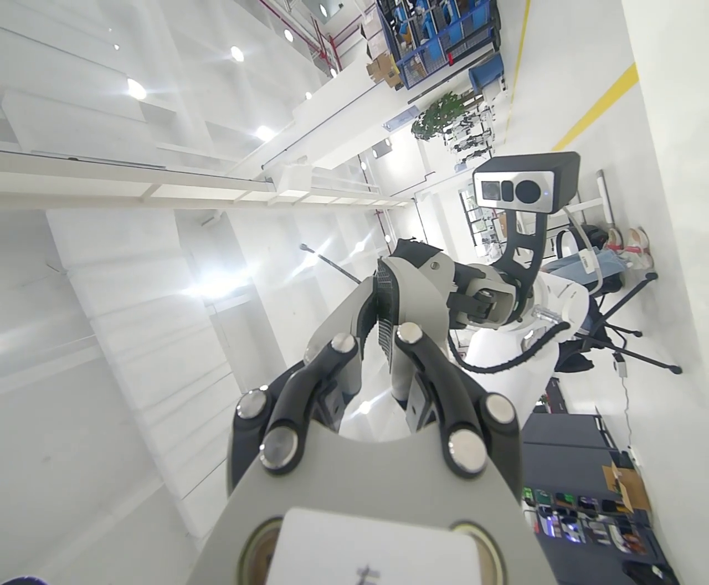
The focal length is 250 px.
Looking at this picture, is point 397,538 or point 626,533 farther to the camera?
point 626,533

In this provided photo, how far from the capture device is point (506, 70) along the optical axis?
410.3 centimetres

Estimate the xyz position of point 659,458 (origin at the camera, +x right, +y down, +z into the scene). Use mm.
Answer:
(2801, 1823, 2411)

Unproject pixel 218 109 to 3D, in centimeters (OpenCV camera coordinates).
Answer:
(-272.4, -284.0, 426.9)

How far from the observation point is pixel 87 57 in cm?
300.1

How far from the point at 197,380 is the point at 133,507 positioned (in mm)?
1539

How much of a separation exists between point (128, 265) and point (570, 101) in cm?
551.7

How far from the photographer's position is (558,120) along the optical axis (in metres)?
2.646

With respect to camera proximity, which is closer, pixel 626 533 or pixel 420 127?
pixel 626 533

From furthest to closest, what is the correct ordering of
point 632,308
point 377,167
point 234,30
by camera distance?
point 377,167 > point 234,30 > point 632,308

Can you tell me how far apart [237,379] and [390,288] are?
4734 millimetres

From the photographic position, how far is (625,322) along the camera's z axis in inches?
93.26

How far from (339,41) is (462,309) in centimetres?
800.0

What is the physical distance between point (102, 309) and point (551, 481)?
270.10 inches

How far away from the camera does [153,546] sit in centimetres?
315.3

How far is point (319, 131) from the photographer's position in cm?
526.5

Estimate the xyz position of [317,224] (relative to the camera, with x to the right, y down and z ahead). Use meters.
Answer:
(-1.361, -1.155, 5.768)

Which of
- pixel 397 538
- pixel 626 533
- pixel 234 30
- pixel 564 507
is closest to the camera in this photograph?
pixel 397 538

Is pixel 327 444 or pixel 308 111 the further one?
pixel 308 111

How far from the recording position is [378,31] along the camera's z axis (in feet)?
13.701

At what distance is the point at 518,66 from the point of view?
3.457 meters

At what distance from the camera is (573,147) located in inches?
96.80

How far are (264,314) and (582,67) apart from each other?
16.185 feet
